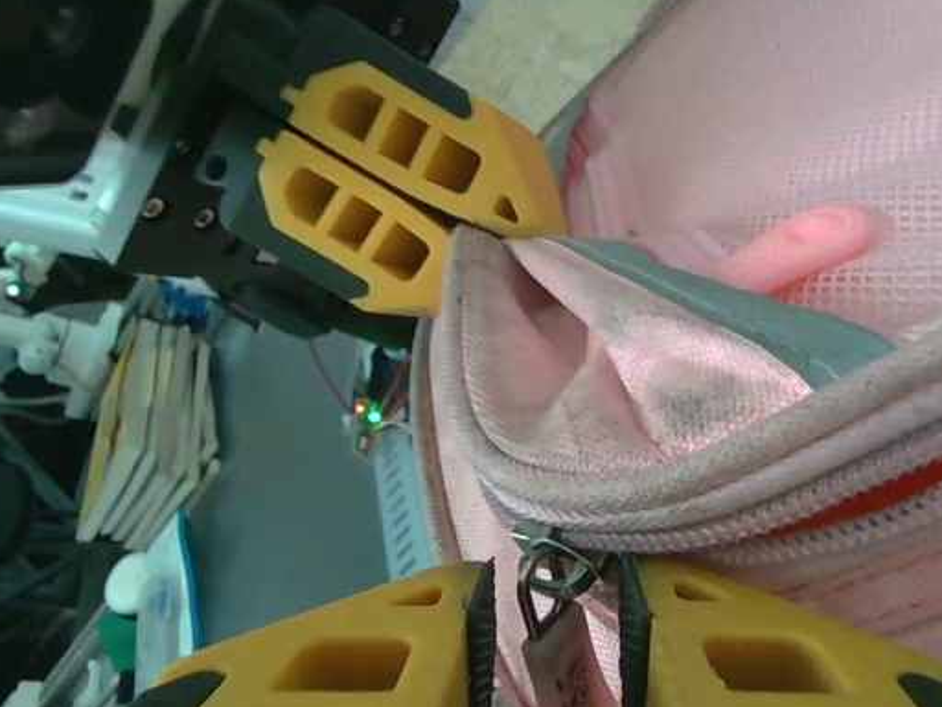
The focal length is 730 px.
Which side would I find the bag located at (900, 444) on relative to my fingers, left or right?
right
